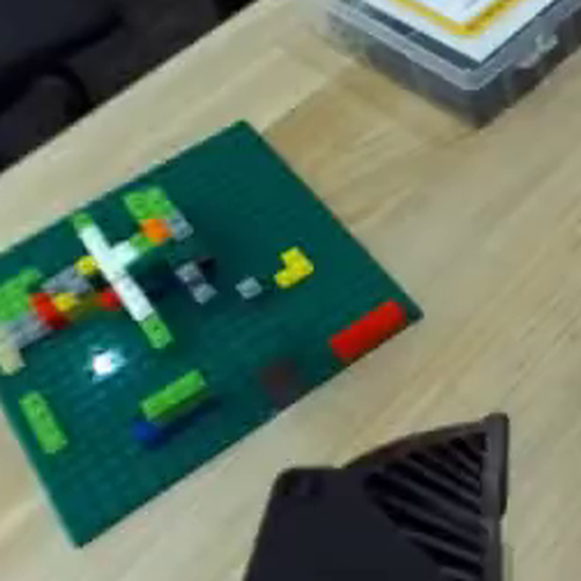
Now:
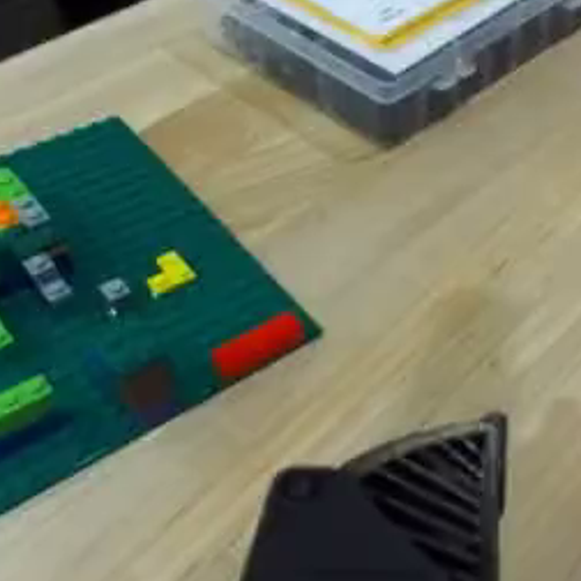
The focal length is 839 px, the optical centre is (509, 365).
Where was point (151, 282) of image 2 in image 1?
[277, 277]
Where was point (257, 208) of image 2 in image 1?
[365, 198]
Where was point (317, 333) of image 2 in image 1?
[418, 315]
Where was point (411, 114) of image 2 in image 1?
[498, 93]
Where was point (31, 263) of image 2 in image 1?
[182, 272]
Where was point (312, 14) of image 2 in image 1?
[403, 7]
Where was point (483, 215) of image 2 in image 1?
[566, 189]
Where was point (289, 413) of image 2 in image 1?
[396, 390]
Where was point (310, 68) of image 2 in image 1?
[404, 59]
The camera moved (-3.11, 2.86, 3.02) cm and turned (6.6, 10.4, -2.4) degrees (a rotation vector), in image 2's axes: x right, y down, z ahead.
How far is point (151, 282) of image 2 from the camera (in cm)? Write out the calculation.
Same point in image 1: (277, 277)
Lens distortion: small
With the camera's turn undone = (277, 277) rotated by (-6.6, -10.4, 2.4) degrees = (107, 358)
Disparity in y = 358 − 282 = 76 px
Pixels from centre = 358 − 365 = -7 px
Depth = (focal length × move down − pixels from centre × move ahead) ÷ disparity = (839 × 2.86 − (-7) × 3.02) ÷ 76 = (2399.54 − (-21.14)) ÷ 76 = 2420.68 ÷ 76 = 31.9 cm
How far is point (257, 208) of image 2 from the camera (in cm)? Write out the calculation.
Same point in image 1: (365, 198)
Lens distortion: small
With the camera's turn undone = (365, 198) rotated by (-6.6, -10.4, 2.4) degrees = (211, 282)
Disparity in y = 282 − 208 = 74 px
Pixels from centre = 282 − 365 = -83 px
Depth = (focal length × move down − pixels from centre × move ahead) ÷ disparity = (839 × 2.86 − (-83) × 3.02) ÷ 74 = (2399.54 − (-250.66)) ÷ 74 = 2650.2 ÷ 74 = 35.8 cm
